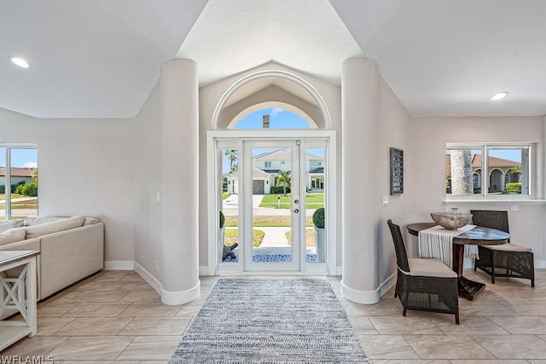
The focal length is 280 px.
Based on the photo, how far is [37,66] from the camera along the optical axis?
2987mm

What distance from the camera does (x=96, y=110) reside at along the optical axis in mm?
4014

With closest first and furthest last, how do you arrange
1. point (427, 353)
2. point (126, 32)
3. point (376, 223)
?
point (427, 353)
point (126, 32)
point (376, 223)

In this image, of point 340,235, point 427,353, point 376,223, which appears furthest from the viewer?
point 340,235

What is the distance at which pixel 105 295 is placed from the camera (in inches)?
131

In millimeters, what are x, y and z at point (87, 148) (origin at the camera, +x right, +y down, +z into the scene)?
(-2847, -510, 4263)

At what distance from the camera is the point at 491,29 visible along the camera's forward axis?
259cm

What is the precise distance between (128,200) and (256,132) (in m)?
2.21

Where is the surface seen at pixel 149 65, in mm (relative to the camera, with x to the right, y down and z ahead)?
(-1407, -1323, 3168)

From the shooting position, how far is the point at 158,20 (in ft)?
8.33

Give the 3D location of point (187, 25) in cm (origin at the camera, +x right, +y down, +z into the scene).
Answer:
(-82, -150, 266)

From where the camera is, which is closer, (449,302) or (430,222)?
(449,302)

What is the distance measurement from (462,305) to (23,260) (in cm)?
427

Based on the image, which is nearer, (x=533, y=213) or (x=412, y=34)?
(x=412, y=34)

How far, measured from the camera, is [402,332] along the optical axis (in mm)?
2520

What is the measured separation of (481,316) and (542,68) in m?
2.76

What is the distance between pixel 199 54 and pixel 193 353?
9.69ft

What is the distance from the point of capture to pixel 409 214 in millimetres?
4107

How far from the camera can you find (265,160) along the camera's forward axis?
4.13 m

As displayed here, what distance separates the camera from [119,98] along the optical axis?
3713 mm

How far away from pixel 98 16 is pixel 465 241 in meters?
4.11

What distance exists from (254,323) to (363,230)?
1.52m
